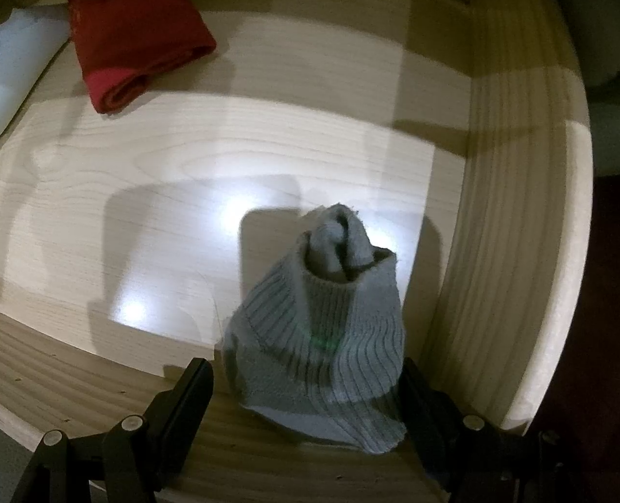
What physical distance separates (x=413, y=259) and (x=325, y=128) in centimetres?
6.8

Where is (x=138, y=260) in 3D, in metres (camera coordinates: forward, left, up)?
(0.119, 0.077, -0.002)

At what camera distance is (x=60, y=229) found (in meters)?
0.114

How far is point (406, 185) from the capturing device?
0.407ft

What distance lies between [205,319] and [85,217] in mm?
79

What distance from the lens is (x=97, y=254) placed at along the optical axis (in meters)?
0.116

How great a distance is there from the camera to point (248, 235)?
121 millimetres

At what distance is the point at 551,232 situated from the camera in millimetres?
66

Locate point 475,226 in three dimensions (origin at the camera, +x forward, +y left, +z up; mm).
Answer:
(111, -69, 12)

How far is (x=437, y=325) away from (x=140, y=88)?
181 mm

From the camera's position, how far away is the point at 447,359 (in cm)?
11.0

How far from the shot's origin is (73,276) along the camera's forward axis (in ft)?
0.382

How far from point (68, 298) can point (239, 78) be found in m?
0.138

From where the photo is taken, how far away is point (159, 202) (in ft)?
0.385

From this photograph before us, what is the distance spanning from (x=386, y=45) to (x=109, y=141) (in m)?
0.142

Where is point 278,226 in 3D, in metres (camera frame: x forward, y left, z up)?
(0.121, 0.013, 0.010)

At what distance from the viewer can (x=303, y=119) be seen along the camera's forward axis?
11.9cm

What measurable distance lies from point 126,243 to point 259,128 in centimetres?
7.8
